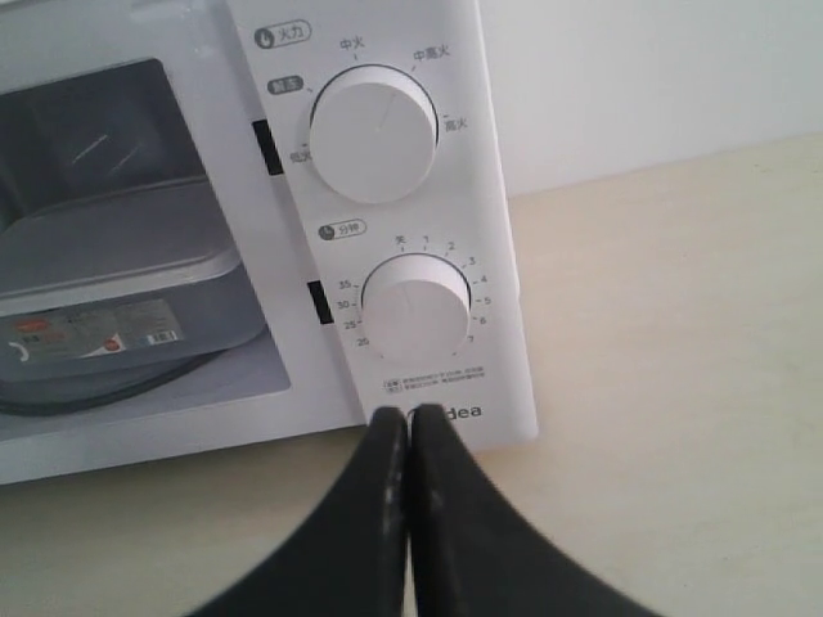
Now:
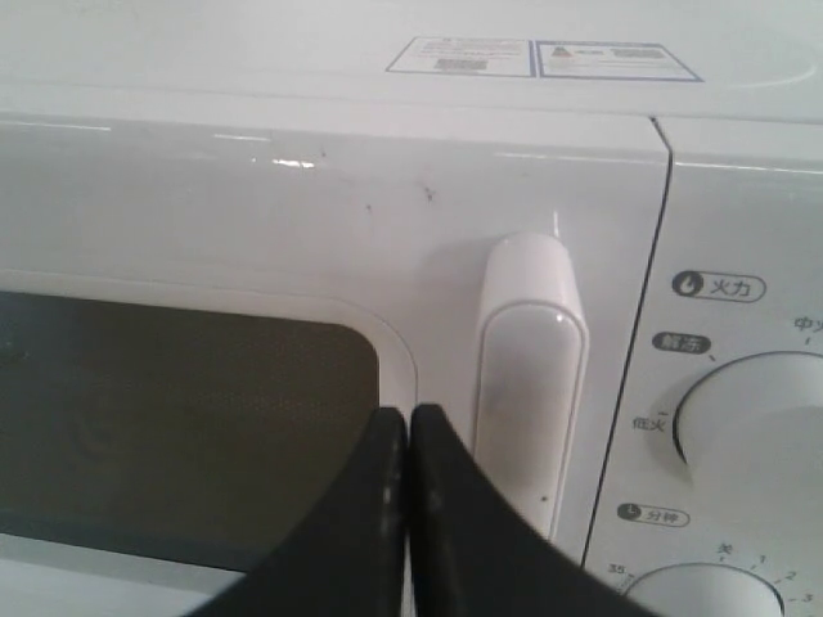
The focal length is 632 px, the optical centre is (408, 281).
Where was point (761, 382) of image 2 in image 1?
[328, 89]
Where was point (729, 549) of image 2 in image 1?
[403, 239]
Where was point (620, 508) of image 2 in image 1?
[320, 232]
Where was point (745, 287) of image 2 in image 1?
[298, 29]
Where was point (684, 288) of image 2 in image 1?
[264, 42]
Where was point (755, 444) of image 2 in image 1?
[337, 130]
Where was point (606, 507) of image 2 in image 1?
[311, 234]
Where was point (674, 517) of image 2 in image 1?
[356, 226]
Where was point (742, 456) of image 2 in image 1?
[336, 143]
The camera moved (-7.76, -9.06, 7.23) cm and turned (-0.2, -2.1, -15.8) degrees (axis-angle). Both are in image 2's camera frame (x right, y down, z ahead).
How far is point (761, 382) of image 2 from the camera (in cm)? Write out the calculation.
In image 1: (328, 89)
Lens distortion: small
With the camera's turn undone = (328, 89) rotated by (0.2, 2.1, 15.8) degrees = (406, 76)
Shift in x = 406 - 761 = -355 px
Pixels from centre = 406 - 408 = -2 px
Depth = (focal length * move right - pixels from centre * move ahead) / shift = (632 * (-7.76) - (-2) * 7.23) / (-355) = (-4904.32 - (-14.46)) / (-355) = -4889.86 / (-355) = 13.8 cm
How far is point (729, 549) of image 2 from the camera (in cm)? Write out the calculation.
In image 1: (403, 239)
Lens distortion: small
With the camera's turn undone = (403, 239) rotated by (0.2, 2.1, 15.8) degrees = (438, 240)
Shift in y = 240 - 549 = -309 px
Pixels from centre = 240 - 281 = -41 px
Depth = (focal length * move down - pixels from centre * move ahead) / shift = (632 * (-9.06) - (-41) * 7.23) / (-309) = (-5725.92 - (-296.43)) / (-309) = -5429.49 / (-309) = 17.6 cm
